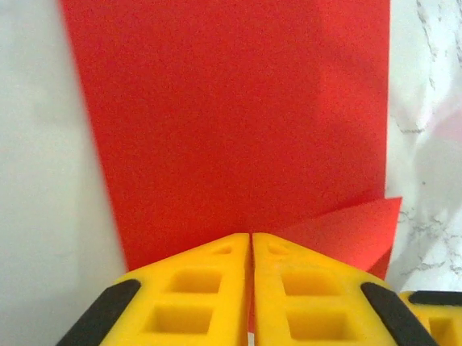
Query: Follow the gripper's pointing line: does it get within 4 centimeters of the red paper located at x=235, y=73? (Y/N)
Result: N
Query: If the hand keeps moving straight where it points, how far until the fingertips are level with the red paper located at x=235, y=73 in cm?
Result: For the fingertips to be even with the red paper located at x=235, y=73, the arm must advance 1.2 centimeters.
